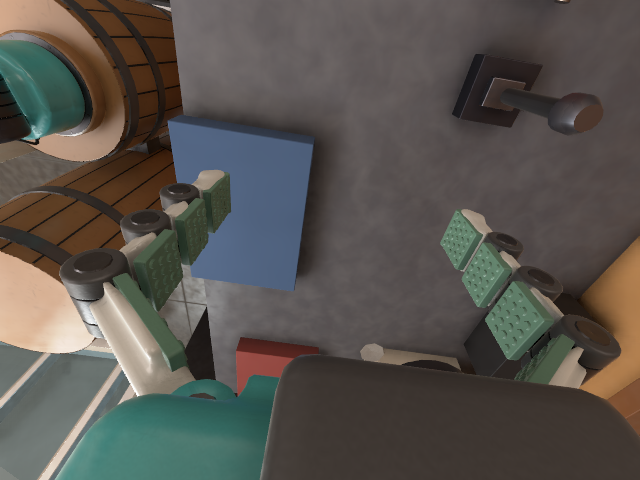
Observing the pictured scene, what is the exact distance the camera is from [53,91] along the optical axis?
52.9 cm

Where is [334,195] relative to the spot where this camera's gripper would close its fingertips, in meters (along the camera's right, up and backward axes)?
(0.019, 0.077, -0.440)

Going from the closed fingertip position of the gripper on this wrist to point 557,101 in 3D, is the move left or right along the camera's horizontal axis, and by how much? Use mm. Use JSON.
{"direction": "right", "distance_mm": 244}

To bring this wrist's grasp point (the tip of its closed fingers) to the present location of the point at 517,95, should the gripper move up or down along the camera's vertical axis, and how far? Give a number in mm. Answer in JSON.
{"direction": "up", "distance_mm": 179}

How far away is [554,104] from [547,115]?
0.013 meters

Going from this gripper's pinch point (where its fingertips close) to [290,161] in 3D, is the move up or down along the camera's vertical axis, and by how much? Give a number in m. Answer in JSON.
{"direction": "up", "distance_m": 0.124}

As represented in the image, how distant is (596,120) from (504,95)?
152 millimetres

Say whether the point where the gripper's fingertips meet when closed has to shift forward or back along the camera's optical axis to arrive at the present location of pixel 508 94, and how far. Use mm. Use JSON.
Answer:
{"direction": "forward", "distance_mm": 248}

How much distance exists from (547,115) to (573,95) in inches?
1.36

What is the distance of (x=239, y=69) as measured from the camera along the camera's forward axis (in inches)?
18.38

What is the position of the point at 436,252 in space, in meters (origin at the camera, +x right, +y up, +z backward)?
(0.275, -0.029, -0.659)

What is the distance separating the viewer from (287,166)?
50.6 centimetres

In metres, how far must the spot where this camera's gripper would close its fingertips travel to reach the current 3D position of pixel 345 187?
0.441

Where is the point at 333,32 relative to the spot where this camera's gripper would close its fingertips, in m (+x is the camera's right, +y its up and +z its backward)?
(0.010, 0.305, -0.284)

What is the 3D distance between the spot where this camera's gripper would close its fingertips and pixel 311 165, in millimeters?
408

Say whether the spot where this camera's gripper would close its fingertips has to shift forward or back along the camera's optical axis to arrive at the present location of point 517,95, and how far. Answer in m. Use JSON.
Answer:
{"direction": "forward", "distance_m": 0.229}

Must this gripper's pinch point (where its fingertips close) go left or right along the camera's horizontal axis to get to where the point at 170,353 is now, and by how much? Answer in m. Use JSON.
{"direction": "left", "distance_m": 0.043}

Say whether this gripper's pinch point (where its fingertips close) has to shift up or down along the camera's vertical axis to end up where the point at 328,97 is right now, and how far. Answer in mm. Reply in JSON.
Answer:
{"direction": "up", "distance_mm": 231}

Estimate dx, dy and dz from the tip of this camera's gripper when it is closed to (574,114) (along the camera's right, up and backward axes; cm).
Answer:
(24.5, 11.0, -13.3)

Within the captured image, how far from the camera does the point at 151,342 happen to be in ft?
0.200
